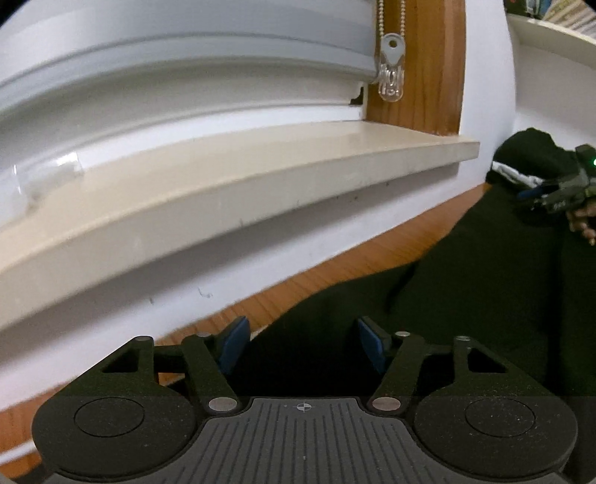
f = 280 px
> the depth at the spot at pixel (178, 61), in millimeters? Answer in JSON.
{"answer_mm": 150}
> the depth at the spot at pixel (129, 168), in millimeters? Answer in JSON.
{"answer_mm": 146}
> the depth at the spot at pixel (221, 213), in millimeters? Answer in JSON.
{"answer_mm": 125}
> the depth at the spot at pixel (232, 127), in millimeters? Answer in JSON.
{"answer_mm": 230}
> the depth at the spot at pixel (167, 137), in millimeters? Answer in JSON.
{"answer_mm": 192}
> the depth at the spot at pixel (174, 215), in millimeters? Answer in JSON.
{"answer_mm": 110}
